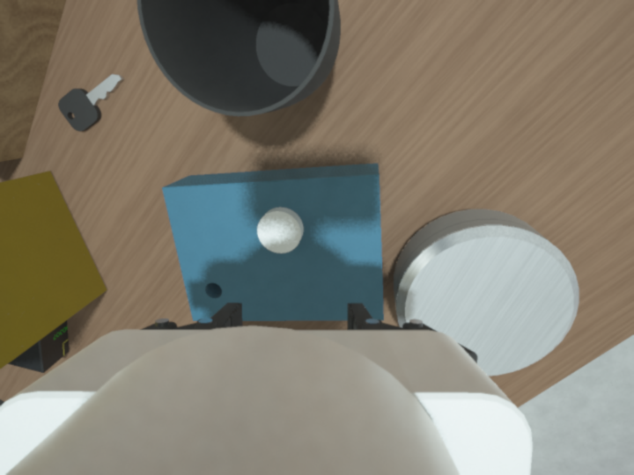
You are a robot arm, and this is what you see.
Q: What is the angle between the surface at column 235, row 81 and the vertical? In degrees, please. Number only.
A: 7
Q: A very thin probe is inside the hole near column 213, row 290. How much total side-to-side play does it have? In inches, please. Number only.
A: 0.4
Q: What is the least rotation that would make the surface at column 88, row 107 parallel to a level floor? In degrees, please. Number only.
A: 2
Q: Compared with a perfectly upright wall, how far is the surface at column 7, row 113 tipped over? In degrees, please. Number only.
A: 0
